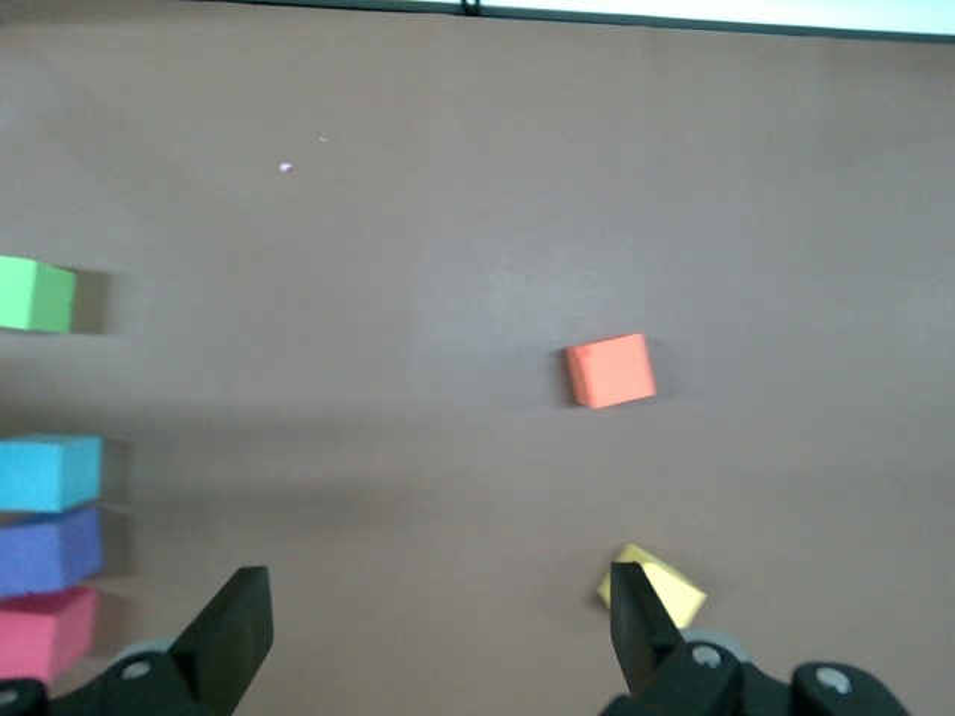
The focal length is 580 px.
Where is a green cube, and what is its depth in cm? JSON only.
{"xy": [38, 290], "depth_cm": 50.2}
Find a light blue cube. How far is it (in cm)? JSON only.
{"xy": [48, 470], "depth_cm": 49.5}
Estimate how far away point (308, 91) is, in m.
0.569
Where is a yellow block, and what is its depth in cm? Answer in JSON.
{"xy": [678, 592], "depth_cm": 54.1}
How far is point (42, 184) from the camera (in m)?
0.551
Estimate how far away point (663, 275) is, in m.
0.598
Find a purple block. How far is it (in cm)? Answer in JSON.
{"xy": [51, 552], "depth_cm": 49.7}
